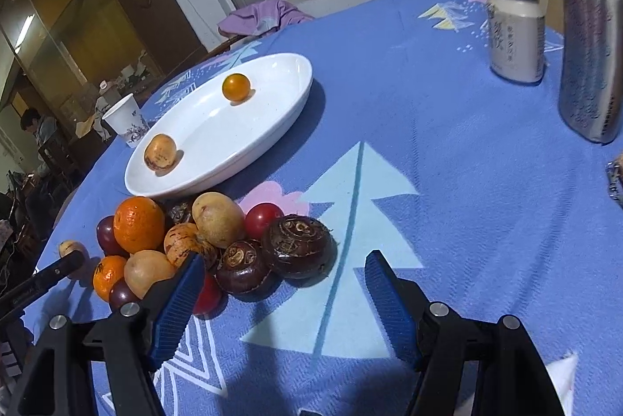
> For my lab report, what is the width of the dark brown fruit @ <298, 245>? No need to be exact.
The dark brown fruit @ <298, 245>: about 4 cm.
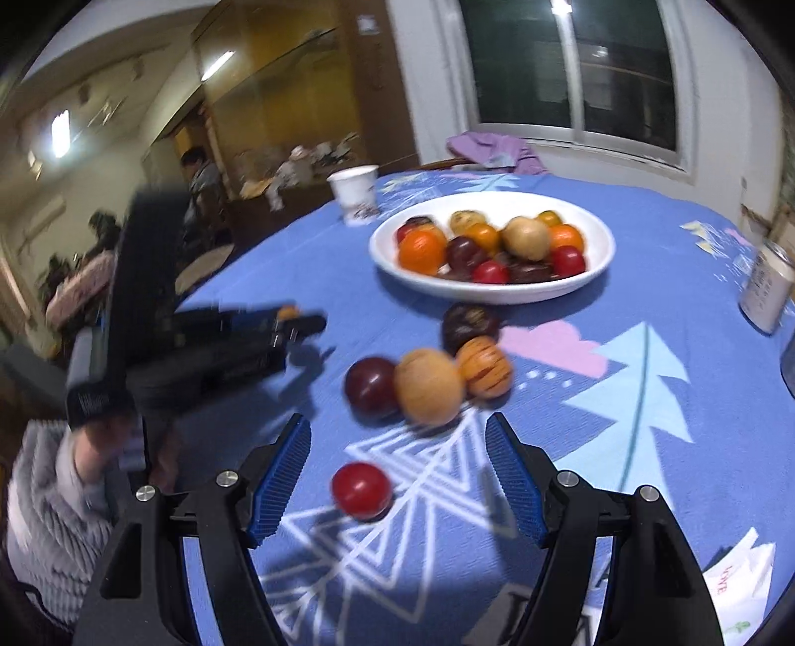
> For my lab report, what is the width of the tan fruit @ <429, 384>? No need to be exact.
The tan fruit @ <429, 384>: about 4 cm.
